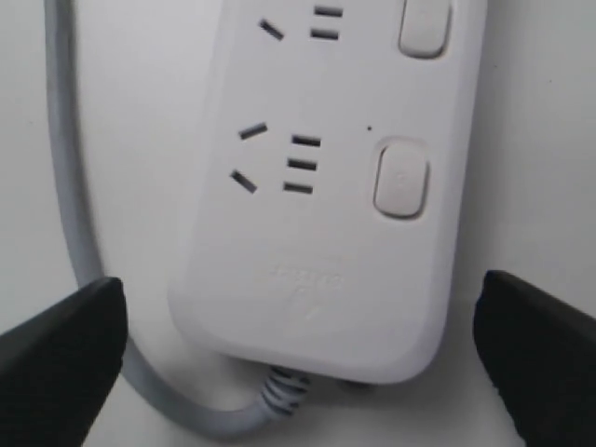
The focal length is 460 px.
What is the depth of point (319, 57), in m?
0.117
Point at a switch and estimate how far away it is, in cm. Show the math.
Location: (425, 30)
Edges: (403, 25), (448, 30)
Span in pixels = √((448 − 403)² + (30 − 25)²) = 45 px
Physical span ≈ 1.1 cm
Depth = focal length × physical span ÷ span in pixels = 460 × 1.1 ÷ 45 = 11.2 cm
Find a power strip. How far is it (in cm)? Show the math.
Location: (315, 263)
Edges: (207, 162), (461, 196)
Span in pixels = √((461 − 207)² + (196 − 162)²) = 256 px
Physical span ≈ 6.3 cm
Depth = focal length × physical span ÷ span in pixels = 460 × 6.3 ÷ 256 = 11.3 cm
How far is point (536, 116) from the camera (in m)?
0.146
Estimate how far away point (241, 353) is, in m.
0.111
